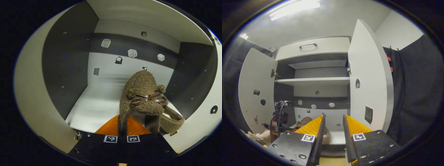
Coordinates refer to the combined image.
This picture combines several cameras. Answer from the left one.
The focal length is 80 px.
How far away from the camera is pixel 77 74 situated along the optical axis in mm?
264

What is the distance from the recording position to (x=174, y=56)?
0.279 meters

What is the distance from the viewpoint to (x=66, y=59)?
16.3 cm

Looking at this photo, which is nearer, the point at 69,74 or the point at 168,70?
the point at 69,74

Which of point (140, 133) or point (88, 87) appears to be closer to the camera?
point (140, 133)

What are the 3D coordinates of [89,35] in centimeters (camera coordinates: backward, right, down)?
(-24.6, -10.2, -23.0)

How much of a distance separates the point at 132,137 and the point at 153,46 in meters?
0.403

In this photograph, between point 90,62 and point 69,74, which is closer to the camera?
point 69,74

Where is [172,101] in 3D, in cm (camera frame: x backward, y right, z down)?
(-30.1, 34.8, 12.3)

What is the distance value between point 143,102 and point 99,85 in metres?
0.317

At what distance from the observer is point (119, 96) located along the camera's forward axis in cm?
35.1

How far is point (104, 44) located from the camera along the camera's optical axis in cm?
30.9

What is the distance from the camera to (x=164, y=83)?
0.369m

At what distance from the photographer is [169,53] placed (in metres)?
0.279

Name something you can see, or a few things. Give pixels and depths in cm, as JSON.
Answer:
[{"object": "shoe", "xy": [144, 96], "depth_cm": 13.3}, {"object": "cabinet", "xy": [104, 103], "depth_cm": 29.8}]

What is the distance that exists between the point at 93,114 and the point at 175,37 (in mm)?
607

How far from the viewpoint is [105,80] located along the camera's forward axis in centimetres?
39.8

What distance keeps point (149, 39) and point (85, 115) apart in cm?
46.3
